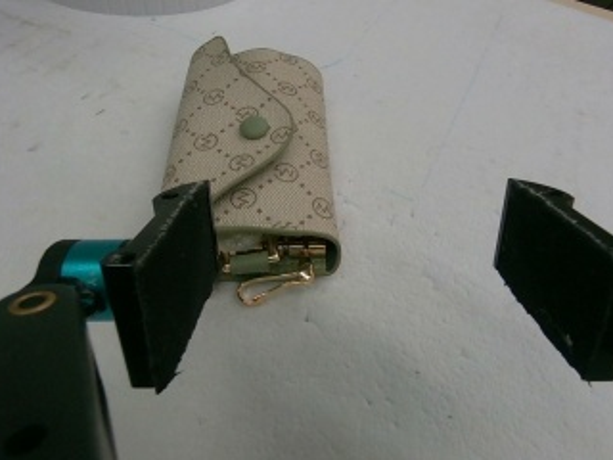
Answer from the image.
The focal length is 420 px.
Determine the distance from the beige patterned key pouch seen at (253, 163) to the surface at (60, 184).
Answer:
3.3 inches
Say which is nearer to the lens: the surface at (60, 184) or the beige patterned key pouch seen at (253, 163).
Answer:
the beige patterned key pouch seen at (253, 163)
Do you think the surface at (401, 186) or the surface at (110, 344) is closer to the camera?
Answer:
the surface at (110, 344)
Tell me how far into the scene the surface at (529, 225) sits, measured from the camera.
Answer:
3.6 inches
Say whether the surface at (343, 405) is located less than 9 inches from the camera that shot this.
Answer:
yep
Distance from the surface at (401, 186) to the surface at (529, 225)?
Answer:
3.6 inches
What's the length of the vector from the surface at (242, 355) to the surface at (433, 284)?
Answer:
2.9 inches
